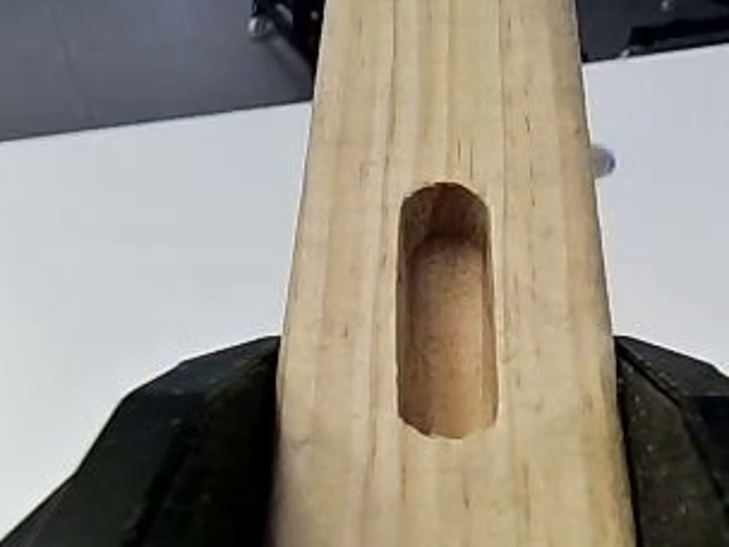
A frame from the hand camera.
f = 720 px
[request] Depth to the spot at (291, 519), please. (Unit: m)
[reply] Looks like 0.080 m.
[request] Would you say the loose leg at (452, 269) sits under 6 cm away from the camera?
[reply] No
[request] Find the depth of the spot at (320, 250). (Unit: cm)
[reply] It's 9.9 cm away.
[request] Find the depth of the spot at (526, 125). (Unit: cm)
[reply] The spot at (526, 125) sits about 10.4 cm away.
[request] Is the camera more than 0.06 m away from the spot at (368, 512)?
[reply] Yes
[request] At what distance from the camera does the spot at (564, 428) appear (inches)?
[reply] 3.1 in from the camera.
